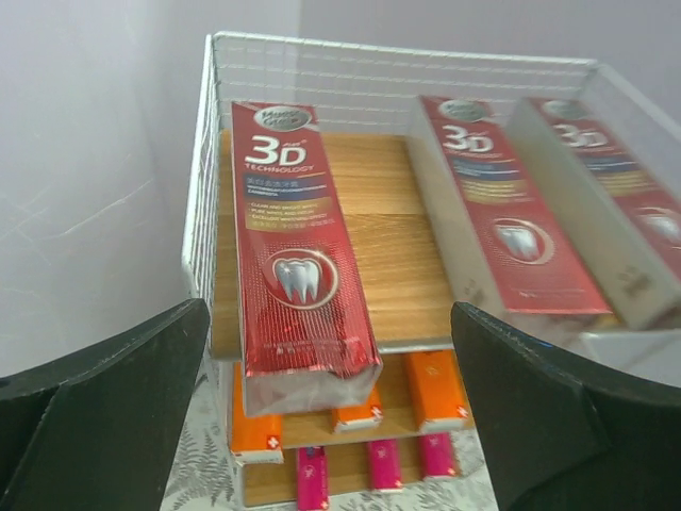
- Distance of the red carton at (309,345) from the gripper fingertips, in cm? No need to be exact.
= 2
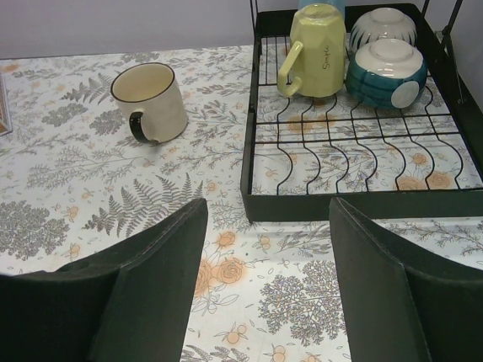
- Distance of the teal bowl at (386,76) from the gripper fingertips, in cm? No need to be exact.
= 36
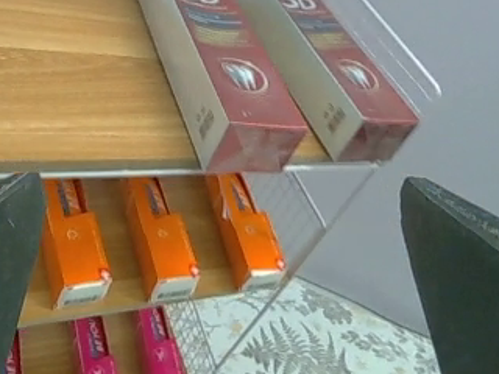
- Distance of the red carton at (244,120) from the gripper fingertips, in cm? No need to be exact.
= 20
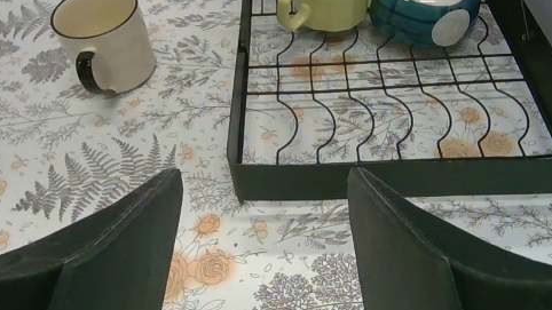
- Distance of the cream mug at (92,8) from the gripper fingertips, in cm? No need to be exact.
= 41
